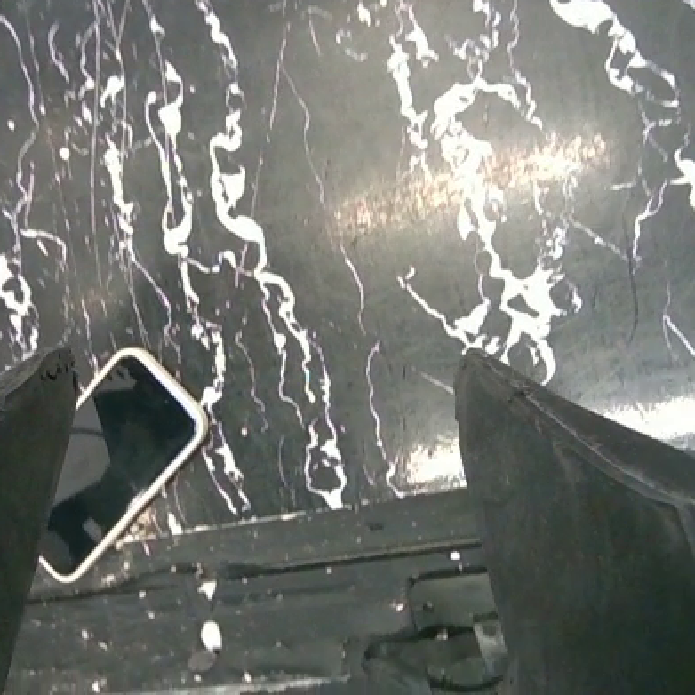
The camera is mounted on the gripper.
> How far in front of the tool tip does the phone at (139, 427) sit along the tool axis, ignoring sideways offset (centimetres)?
12.7
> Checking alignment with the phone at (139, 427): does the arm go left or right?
left
